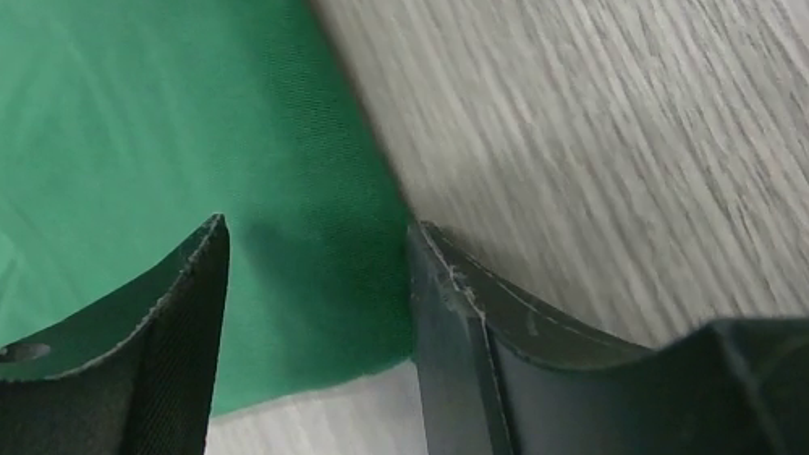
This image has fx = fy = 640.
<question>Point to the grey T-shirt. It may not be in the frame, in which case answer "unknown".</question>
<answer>unknown</answer>
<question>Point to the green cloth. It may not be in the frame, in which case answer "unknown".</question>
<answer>(127, 86)</answer>
